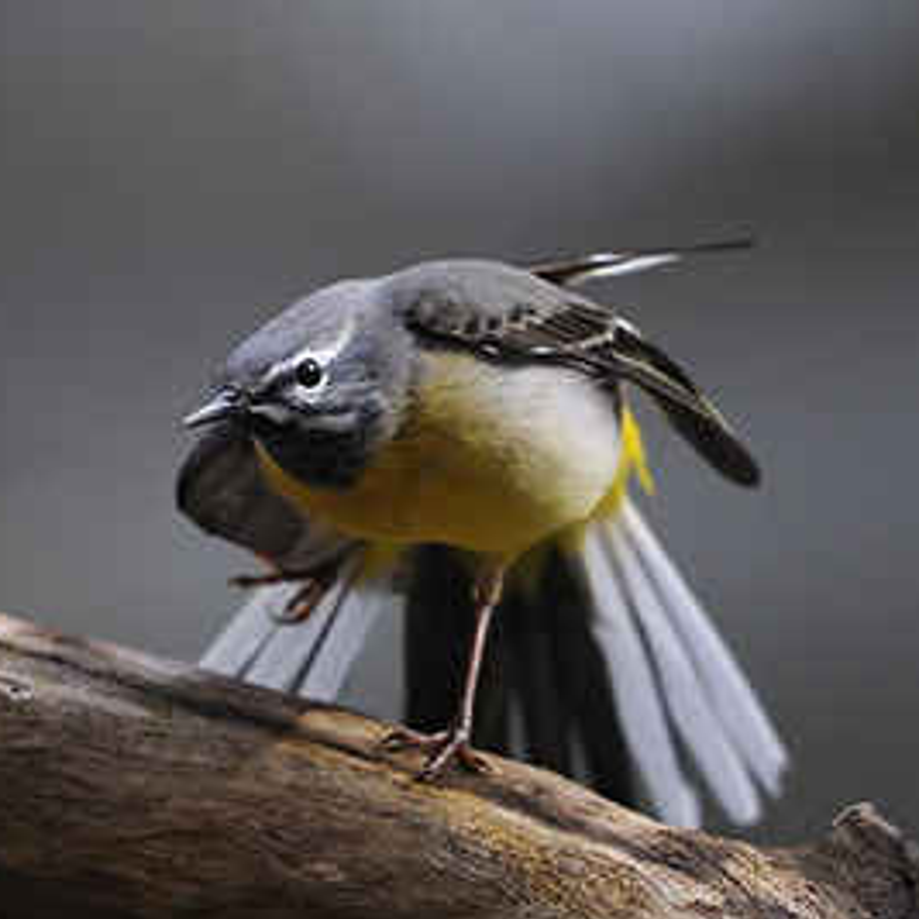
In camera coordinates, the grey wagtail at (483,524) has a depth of 0.340 m.
